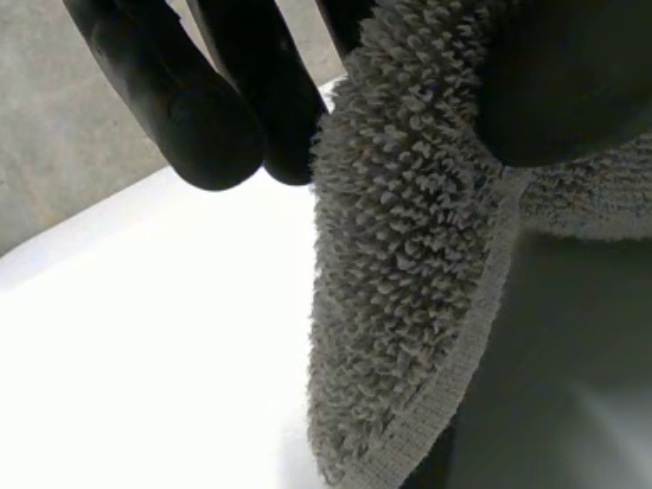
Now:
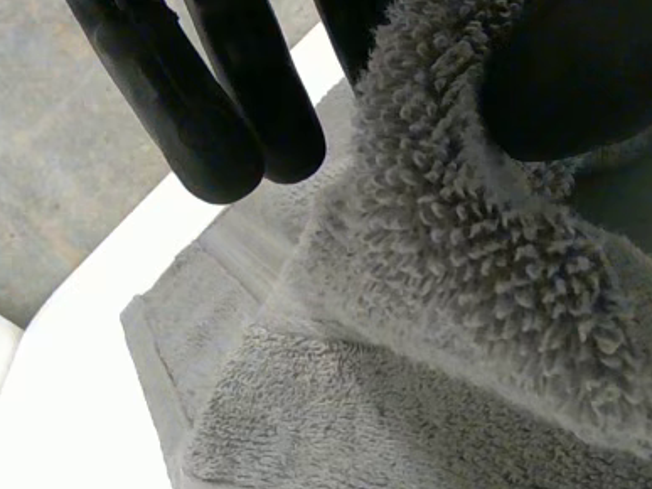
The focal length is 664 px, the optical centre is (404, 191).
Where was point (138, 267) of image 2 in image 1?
[107, 252]
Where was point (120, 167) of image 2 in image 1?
[118, 151]
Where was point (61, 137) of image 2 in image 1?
[75, 109]
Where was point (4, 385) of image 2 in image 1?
out of view
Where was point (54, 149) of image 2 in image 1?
[65, 118]
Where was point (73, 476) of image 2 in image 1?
out of view
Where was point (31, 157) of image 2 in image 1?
[42, 119]
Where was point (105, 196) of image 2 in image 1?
[96, 172]
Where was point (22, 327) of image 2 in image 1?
out of view
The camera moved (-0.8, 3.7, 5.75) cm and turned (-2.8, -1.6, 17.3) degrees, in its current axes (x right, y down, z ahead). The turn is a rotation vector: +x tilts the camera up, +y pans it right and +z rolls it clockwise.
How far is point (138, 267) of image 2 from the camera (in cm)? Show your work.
In image 1: (107, 252)
Lens distortion: small
With the camera's turn undone = (107, 252) rotated by (2.8, 1.6, -17.3) degrees = (157, 301)
Disparity in y = 301 - 267 = 34 px
Pixels from centre = 301 - 191 = 110 px
Depth = (focal length * move down - pixels from centre * move ahead) / disparity = (664 * 3.7 - 110 * 5.75) / 34 = (2456.8 - 632.5) / 34 = 1824.3 / 34 = 53.7 cm
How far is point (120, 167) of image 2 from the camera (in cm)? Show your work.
In image 1: (118, 151)
Lens distortion: small
With the camera's turn undone = (118, 151) rotated by (2.8, 1.6, -17.3) degrees = (135, 203)
Disparity in y = 203 - 167 = 36 px
Pixels from centre = 203 - 191 = 12 px
Depth = (focal length * move down - pixels from centre * move ahead) / disparity = (664 * 3.7 - 12 * 5.75) / 36 = (2456.8 - 69) / 36 = 2387.8 / 36 = 66.3 cm
